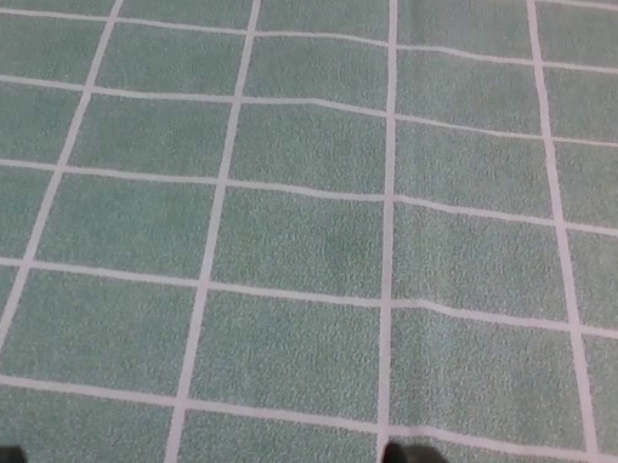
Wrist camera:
Input: What depth does the camera see the point at (x=221, y=184) at? In mm, please. Format: JSON
Output: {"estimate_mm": 319}
Input: What's farther from the viewpoint: the point at (x=420, y=85) or the point at (x=73, y=257)? Format: JSON
Output: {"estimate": "point at (x=420, y=85)"}
Input: Along the optical axis, what's the offset from the point at (x=528, y=287) to the point at (x=561, y=51)? In mm, please. Format: JSON
Output: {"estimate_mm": 81}
Input: Would the point at (x=80, y=211) be farther from the viewpoint than the point at (x=550, y=66)? Format: JSON
Output: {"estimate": false}
Input: Q: distance between the point at (x=73, y=257) and the point at (x=528, y=287)? In mm, please. Format: JSON
Output: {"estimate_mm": 121}
Input: Could you work out the distance between the point at (x=561, y=51) and the point at (x=420, y=85)? In mm, please. Format: JSON
Output: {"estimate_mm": 53}
